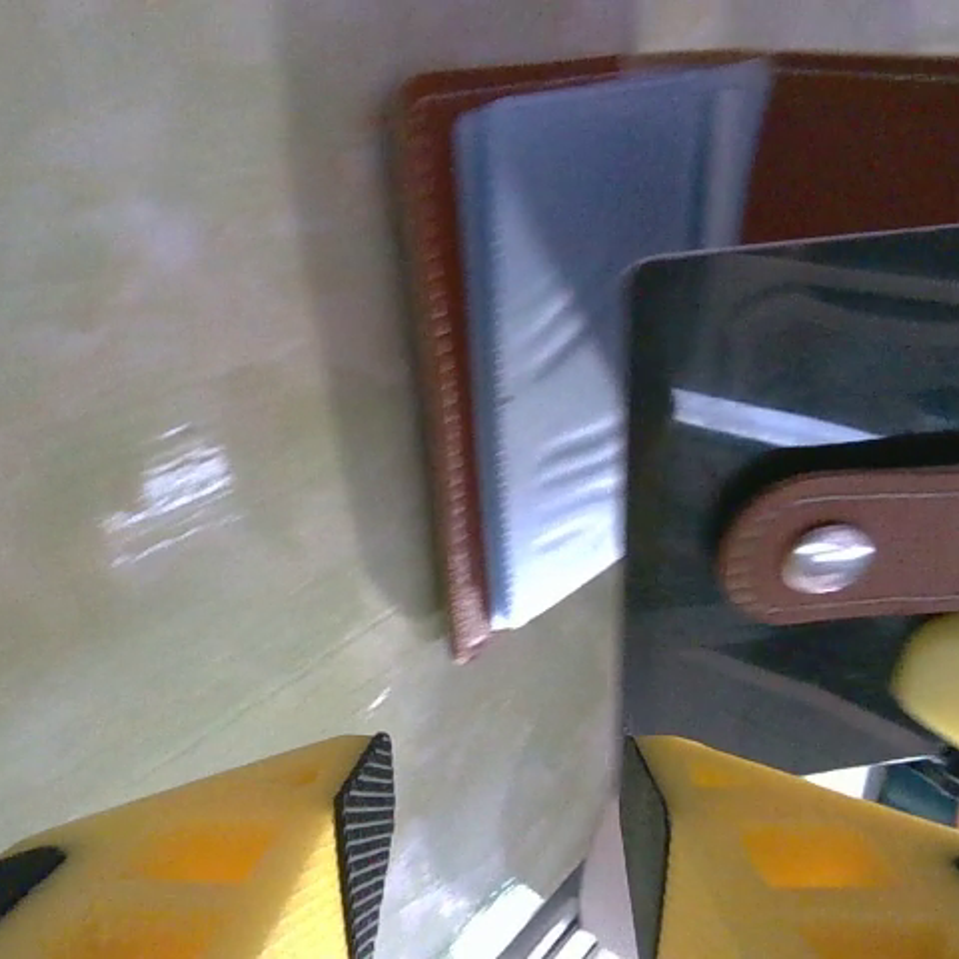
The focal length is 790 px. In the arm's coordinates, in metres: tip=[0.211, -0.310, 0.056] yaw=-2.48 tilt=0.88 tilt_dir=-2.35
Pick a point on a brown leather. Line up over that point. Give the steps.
Brown leather: pixel (950, 528)
Spot straight below the gripper: (283, 594)
Error right in the image ≈ 0.047 m
Error up in the image ≈ 0.021 m
Image right, in the arm's axes = (cos(yaw), sin(yaw)) = (cos(-2.48), sin(-2.48)) = (-0.789, -0.614)
Image up, in the arm's axes = (-sin(yaw), cos(yaw)) = (0.614, -0.789)
Move = error right * image right + error up * image up = 0.047 * (-0.789, -0.614) + 0.021 * (0.614, -0.789) = (-0.024, -0.045) m
New position = tip + move = (0.211, -0.310) + (-0.024, -0.045) = (0.187, -0.355) m
Length of the move = sqrt((-0.024)^2 + (-0.045)^2) = 0.051 m
Lined up before the move (within 0.02 m)? 0.051 >= 0.02, so no
